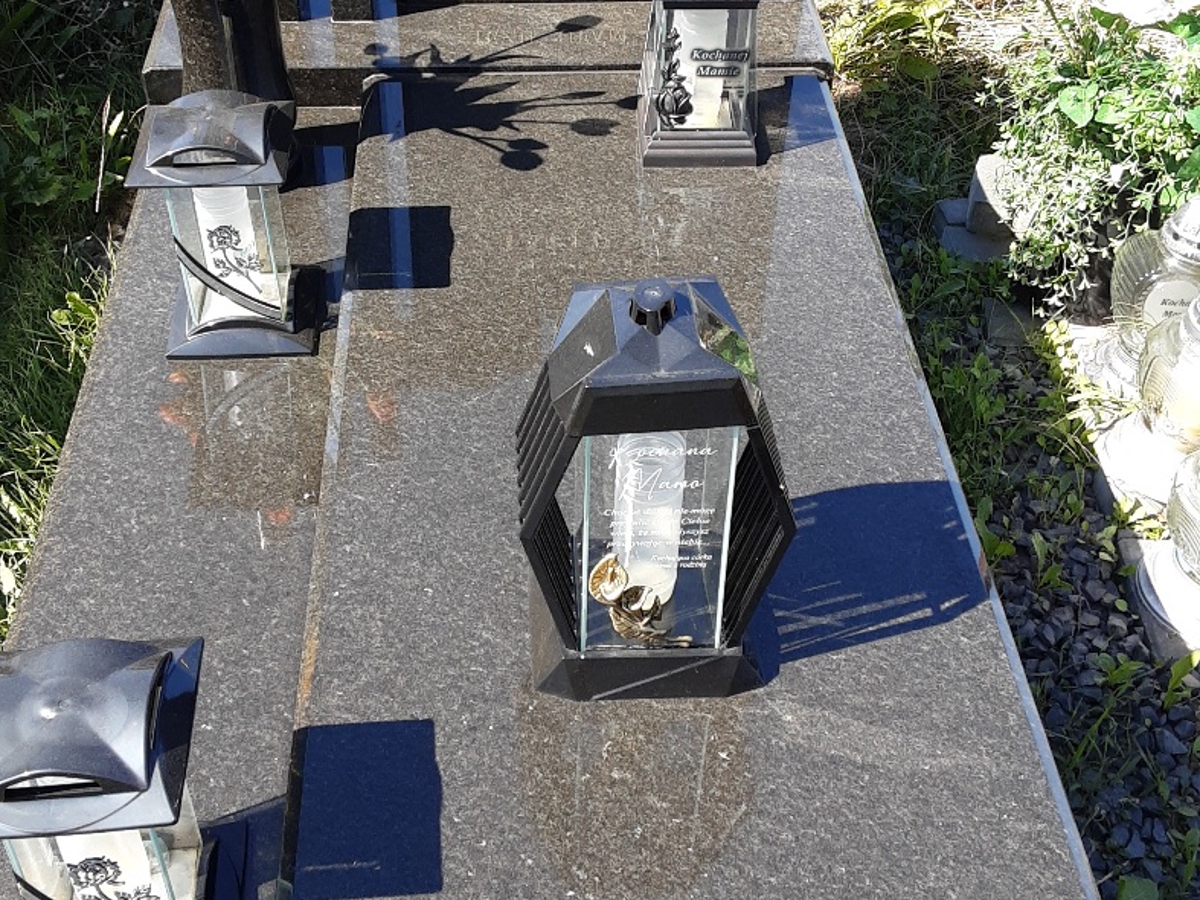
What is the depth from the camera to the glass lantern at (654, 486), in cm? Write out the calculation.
Opposite edges: (644, 280), (665, 695)
Actual span across the view ≈ 33.1 cm
Span in the image = √((665 - 644)² + (695 - 280)²) = 416 px
Focal length ≈ 1610 px
Depth = focal length × actual span / span in the image = 1610 × 33.1 / 416 = 128.1 cm
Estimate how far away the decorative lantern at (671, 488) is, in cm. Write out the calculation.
Opposite edges: (642, 279), (664, 697)
Actual span across the view ≈ 33.3 cm
Span in the image = √((664 - 642)² + (697 - 279)²) = 419 px
Depth = focal length × actual span / span in the image = 1610 × 33.3 / 419 = 128.0 cm
